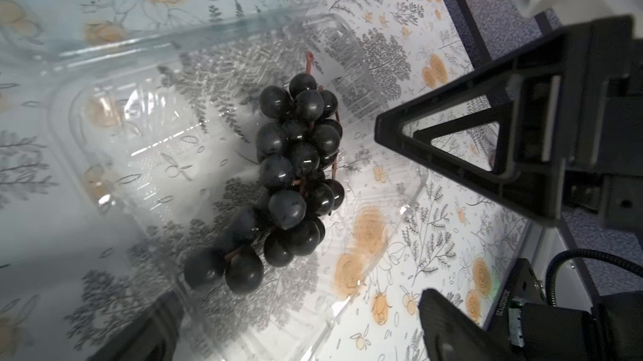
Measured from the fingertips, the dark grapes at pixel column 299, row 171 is 6.6 cm away.
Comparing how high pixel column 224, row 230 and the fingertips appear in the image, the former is higher.
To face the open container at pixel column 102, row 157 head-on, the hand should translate 9.8 cm to the left and 3.4 cm up.
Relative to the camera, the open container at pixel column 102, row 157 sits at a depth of 12.4 cm.
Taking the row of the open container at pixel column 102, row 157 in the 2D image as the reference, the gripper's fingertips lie below it.
